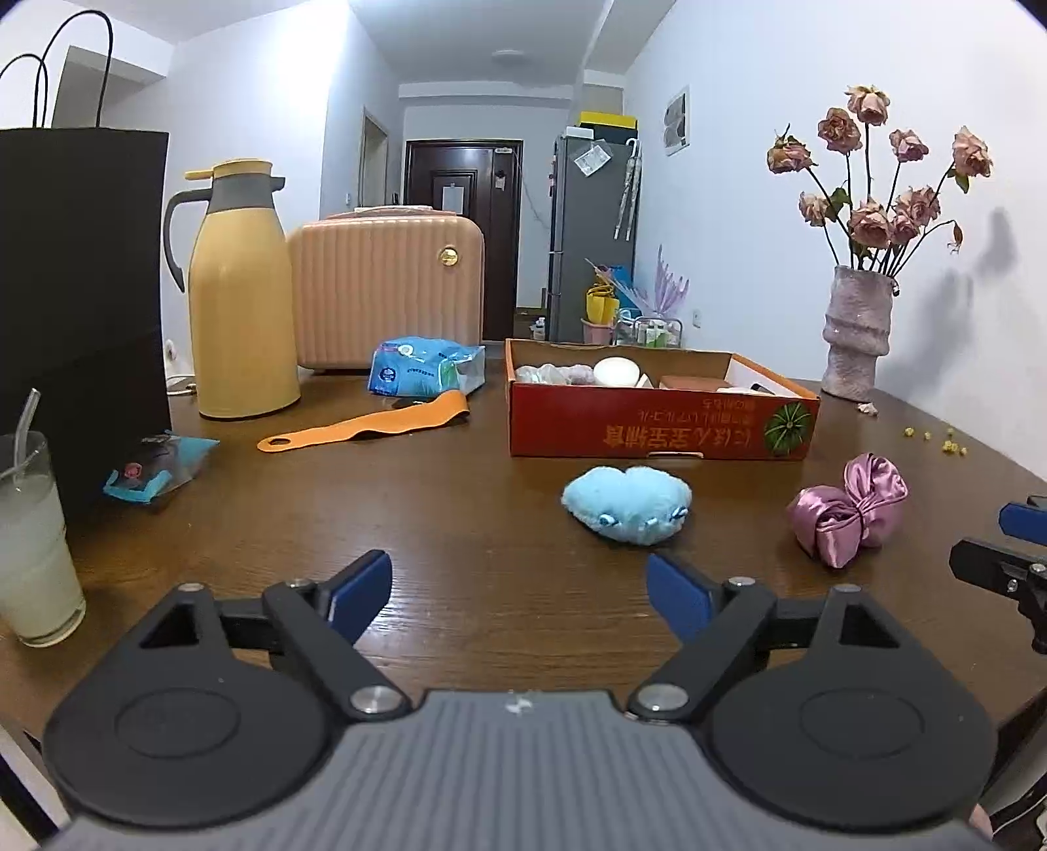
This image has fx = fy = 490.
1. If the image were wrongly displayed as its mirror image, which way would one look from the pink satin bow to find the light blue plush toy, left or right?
Right.
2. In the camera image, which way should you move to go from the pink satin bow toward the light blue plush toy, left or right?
Left.
